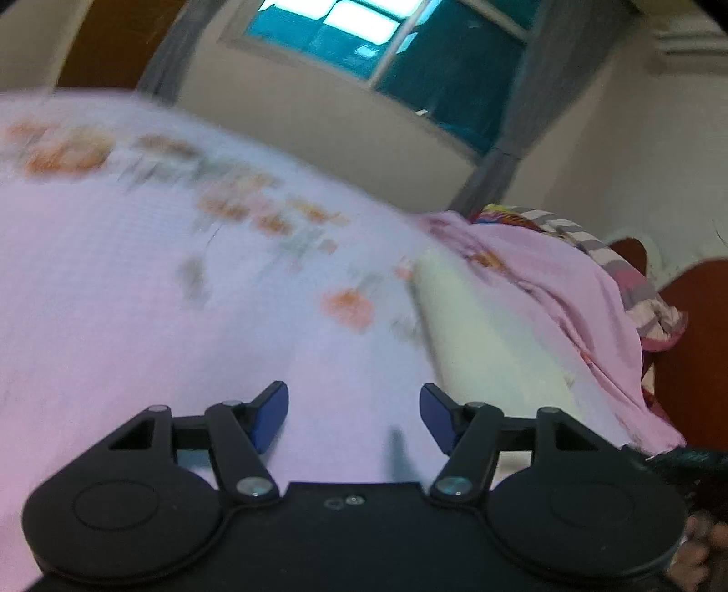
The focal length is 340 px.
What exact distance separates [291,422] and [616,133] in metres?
2.152

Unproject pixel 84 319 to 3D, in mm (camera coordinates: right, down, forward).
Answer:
(-131, 4, 124)

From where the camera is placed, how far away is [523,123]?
1477mm

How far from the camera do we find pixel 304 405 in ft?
0.535

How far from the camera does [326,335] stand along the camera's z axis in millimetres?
226

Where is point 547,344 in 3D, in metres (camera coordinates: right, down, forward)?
(0.347, 0.059, 0.539)

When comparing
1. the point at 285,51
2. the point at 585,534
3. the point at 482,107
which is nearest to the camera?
the point at 585,534

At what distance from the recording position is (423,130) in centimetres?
160.0

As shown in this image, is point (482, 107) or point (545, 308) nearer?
point (545, 308)

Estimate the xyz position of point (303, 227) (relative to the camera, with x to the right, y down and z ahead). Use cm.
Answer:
(-6.3, -10.3, 40.1)

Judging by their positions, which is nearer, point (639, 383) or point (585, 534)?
point (585, 534)

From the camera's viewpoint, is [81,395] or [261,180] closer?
[81,395]

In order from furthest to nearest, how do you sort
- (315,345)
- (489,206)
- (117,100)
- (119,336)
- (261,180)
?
1. (489,206)
2. (117,100)
3. (261,180)
4. (315,345)
5. (119,336)

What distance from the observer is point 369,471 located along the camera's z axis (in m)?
0.146

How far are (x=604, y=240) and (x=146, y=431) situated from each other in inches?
64.41

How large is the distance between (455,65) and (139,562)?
2126 millimetres

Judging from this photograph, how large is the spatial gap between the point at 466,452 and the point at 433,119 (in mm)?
1957

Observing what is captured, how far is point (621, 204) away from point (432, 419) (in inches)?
66.72

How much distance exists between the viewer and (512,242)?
789mm

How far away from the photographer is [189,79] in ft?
4.493

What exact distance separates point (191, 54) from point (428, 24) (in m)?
1.325

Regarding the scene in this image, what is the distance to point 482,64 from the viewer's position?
1.468 m

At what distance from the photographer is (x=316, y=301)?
25.9cm
